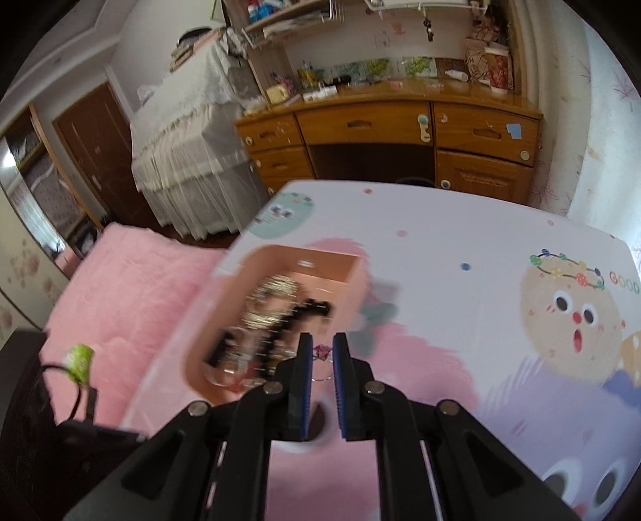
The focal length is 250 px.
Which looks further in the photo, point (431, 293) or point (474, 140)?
point (474, 140)

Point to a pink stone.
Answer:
(321, 357)

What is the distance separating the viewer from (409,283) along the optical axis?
0.804 ft

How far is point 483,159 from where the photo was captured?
565 millimetres

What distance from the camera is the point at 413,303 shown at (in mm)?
230

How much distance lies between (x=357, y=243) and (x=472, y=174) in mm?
614

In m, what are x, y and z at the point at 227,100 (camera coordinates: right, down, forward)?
(-0.461, -0.862, 0.909)

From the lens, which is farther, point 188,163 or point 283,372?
point 188,163

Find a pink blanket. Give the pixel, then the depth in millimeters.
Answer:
[132,281], 684 millimeters

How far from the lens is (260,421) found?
6.4 cm

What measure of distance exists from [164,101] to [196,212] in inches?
33.02

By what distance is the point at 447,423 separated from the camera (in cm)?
6.1

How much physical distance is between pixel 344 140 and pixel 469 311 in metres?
0.775

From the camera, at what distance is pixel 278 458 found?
0.554ft

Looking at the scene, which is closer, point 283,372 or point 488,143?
point 283,372

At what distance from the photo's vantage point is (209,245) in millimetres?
1549

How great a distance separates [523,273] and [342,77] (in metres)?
1.156

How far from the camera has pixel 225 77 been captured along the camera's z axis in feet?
2.700

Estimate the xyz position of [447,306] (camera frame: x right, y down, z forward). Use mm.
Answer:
(122, 29, 216)

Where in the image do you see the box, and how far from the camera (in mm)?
(321, 265), 258 mm

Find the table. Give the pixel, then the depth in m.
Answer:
(461, 241), 0.258 m
